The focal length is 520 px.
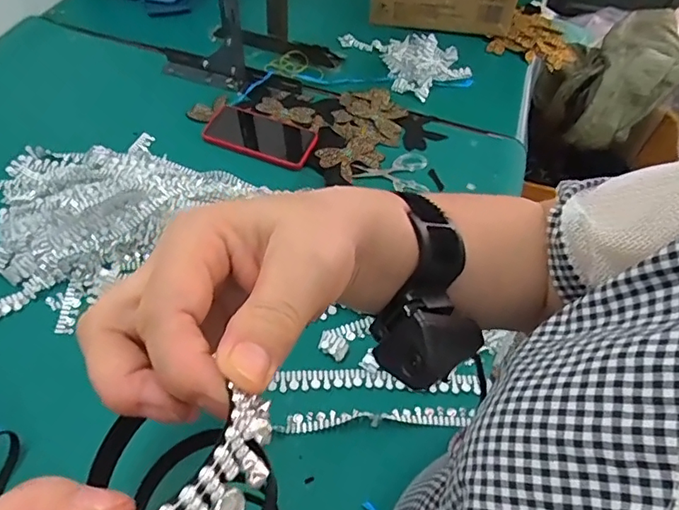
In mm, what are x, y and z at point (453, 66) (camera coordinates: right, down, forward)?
(201, -333, 917)

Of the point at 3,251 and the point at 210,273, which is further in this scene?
the point at 3,251

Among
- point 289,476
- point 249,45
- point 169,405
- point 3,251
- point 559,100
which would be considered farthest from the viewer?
point 559,100

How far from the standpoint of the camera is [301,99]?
850 millimetres

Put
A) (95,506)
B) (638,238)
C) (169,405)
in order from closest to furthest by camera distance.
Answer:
(95,506) → (169,405) → (638,238)

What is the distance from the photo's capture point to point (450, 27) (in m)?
0.996

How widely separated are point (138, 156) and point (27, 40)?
0.389 meters

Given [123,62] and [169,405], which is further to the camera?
[123,62]

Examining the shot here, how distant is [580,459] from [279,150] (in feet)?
3.313

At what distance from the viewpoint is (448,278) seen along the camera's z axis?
0.916 feet

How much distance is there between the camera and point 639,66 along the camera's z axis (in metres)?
1.260

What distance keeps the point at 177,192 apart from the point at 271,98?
0.270 metres

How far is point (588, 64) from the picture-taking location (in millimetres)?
1396

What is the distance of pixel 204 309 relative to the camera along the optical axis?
166 millimetres

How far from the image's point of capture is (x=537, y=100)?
1424 mm

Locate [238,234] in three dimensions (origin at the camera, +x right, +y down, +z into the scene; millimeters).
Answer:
(-36, -7, 182)

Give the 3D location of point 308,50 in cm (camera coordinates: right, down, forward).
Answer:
(-5.7, -36.5, 91.8)

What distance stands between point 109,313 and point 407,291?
14.9 cm

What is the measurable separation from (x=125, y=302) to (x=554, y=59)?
1.018m

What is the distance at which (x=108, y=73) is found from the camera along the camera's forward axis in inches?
35.38

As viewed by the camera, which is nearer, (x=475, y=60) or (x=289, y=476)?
(x=289, y=476)

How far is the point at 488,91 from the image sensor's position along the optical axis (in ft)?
3.090

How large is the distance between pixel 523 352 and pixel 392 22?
0.887 m
